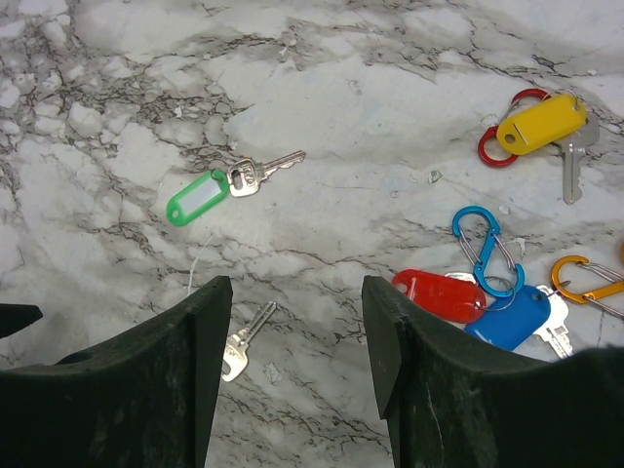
Between the green-tagged key at <219, 190> and the surface at <405, 197>, what's the distance? Somewhere around 0.117 metres.
Give the depth of the yellow tag at <541, 124> relative to the camera. I'd say 0.202 metres.
Identify whichever of the surface at <525, 218> and the green-tagged key at <219, 190> lies farther from the camera. The green-tagged key at <219, 190> lies farther out.
What's the z-distance of the surface at <542, 142> from the camera? Looks like 0.201 metres.
How far does the surface at <519, 109> lie from the point of view of this shot? The camera is 0.217 metres from the surface at <519, 109>.
how far away is the surface at <344, 359> from the camera in this shot Roughly 0.208 metres.
I'd like the distance from the camera to the surface at <405, 197>. Its depth is about 0.221 metres.
Tell me the distance from the viewpoint to the surface at <587, 34>. Approximately 0.218 metres.
